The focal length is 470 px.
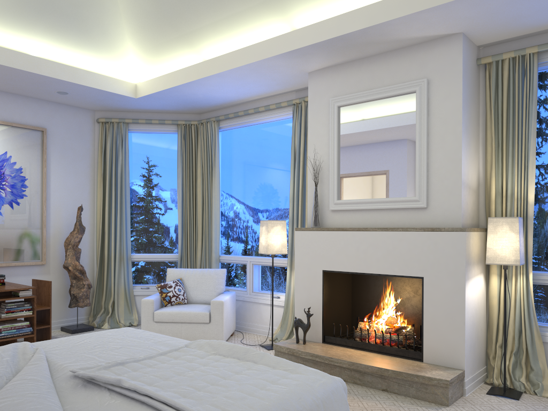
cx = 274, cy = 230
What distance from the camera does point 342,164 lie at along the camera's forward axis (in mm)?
3928

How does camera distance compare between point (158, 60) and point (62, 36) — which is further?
point (158, 60)

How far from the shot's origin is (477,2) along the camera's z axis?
2.88 m

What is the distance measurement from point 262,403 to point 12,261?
4.22 metres

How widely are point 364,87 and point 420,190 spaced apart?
979 millimetres

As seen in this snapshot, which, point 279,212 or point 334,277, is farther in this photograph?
point 279,212

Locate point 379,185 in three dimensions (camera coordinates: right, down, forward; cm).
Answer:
(83, -36, 371)

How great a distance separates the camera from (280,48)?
3.74 meters

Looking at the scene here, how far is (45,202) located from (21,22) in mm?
1830

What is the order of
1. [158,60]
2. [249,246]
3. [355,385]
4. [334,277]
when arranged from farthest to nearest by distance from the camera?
[249,246], [158,60], [334,277], [355,385]

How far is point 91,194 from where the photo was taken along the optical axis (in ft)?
18.1

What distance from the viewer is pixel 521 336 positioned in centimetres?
337

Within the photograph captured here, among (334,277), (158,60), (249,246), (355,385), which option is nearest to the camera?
(355,385)

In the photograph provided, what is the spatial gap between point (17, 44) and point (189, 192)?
2269mm

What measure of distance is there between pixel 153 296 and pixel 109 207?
4.80ft

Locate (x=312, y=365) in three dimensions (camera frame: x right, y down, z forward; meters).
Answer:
(0.30, 1.04, 3.67)

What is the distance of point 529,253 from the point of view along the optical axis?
3.30m

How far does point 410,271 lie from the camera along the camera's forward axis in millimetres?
3450

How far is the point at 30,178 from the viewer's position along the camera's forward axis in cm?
499

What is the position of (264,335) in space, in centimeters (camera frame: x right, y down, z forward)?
(-10, 110, 499)

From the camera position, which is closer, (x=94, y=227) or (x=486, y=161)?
(x=486, y=161)

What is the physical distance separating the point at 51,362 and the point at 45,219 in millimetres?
3450

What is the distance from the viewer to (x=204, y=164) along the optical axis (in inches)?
219
